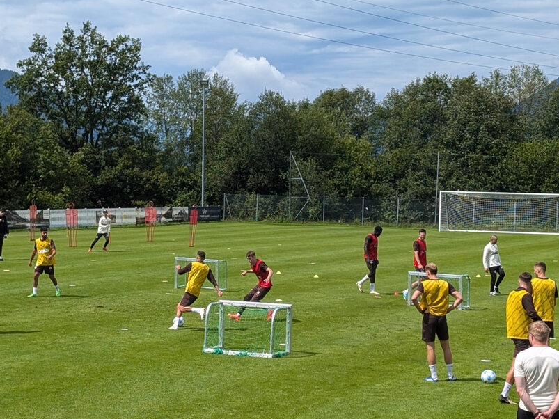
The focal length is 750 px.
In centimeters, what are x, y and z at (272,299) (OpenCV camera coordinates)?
(-19, 248, 2068)

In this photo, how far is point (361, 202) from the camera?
220 ft

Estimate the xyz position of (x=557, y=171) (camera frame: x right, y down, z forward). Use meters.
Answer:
(24.09, -3.28, 65.19)

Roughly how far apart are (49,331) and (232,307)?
478 centimetres

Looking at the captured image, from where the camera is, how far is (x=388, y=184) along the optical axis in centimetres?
7112

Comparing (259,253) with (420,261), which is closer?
(420,261)

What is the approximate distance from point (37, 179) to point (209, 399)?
197 feet

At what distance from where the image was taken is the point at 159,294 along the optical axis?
2144 cm

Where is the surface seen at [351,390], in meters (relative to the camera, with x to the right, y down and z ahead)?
(1.11, 2.79, 11.59)

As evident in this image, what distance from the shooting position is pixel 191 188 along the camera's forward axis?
77.4 m

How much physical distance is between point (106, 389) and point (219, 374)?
6.32 ft

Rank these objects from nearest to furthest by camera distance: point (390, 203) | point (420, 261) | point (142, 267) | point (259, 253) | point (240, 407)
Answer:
point (240, 407) → point (420, 261) → point (142, 267) → point (259, 253) → point (390, 203)

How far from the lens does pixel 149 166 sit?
78.4 metres

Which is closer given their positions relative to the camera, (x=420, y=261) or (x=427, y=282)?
(x=427, y=282)

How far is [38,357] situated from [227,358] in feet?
11.2

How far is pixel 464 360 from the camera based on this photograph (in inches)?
548

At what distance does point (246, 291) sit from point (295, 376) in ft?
33.7

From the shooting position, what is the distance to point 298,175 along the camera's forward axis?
6944cm

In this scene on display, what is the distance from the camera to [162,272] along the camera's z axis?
87.5 ft

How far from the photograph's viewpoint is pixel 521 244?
4289 cm

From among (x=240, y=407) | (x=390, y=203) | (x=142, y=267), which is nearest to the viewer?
(x=240, y=407)

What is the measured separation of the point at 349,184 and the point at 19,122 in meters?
31.6
